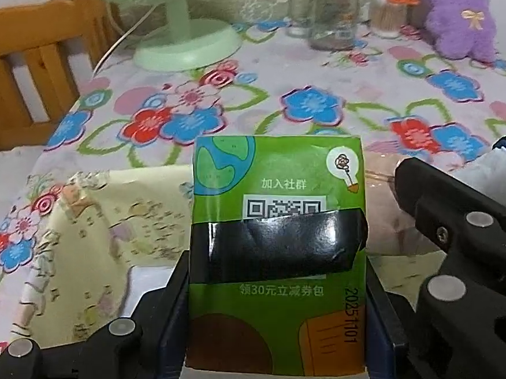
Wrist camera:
Question: When sorting by increasing size, is it an error if the cartoon-print box near (279, 227) comes earlier than the purple plush rabbit?
a) no b) yes
Answer: a

Question: If someone subtracted the length of the cartoon-print box near (279, 227) from the length of the purple plush rabbit and got a negative number, did they make an error?
a) no b) yes
Answer: b

Question: Which side of centre would the purple plush rabbit appear on in a copy of this photo wrongly mirrored left-to-right twice, left or right?
a) left b) right
Answer: b

Question: Within the frame, could more equal-width items be lined up side by side to the right of the purple plush rabbit than to its left?
a) no b) yes
Answer: a

